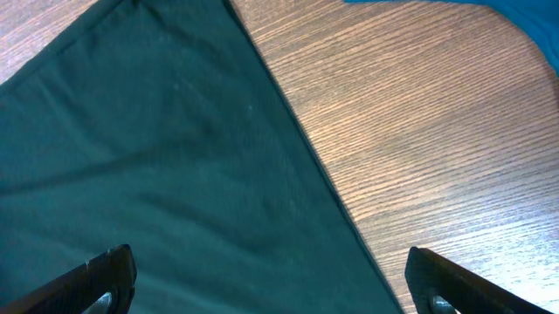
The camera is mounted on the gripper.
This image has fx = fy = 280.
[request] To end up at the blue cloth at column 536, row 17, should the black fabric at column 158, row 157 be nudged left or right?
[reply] right
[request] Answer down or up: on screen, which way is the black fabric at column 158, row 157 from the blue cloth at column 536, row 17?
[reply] down
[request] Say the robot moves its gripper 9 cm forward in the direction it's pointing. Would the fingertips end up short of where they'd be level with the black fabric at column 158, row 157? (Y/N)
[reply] Y
